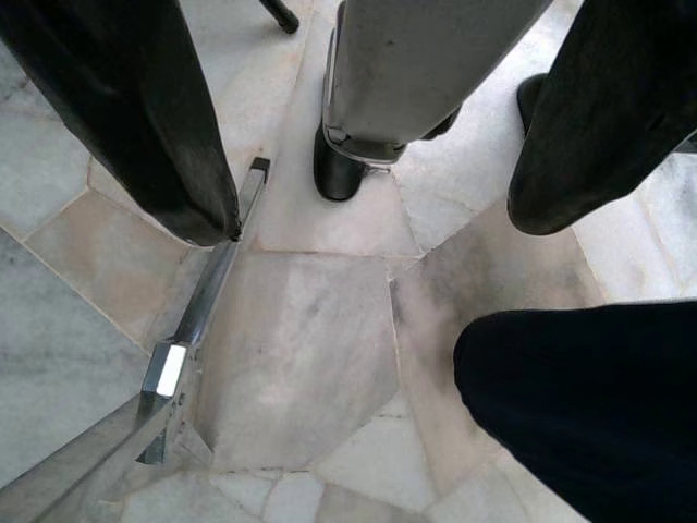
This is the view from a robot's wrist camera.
depth of the point at (x=523, y=286)
Report lengths in inches.
25.5

Using depth, how far is the point at (x=26, y=216) from the point at (x=176, y=465) (inches)?
15.5

Camera-to-point at (x=133, y=350) range (inches)?
23.3

What's the as-the-crow-flies distance from the point at (x=73, y=155) to the point at (x=390, y=293) (inches)?
18.5

Let me know the depth of the point at (x=73, y=155). Report lengths in inches.
22.5

The point at (x=216, y=477) is how far from the point at (x=523, y=286) (inches)?
20.7

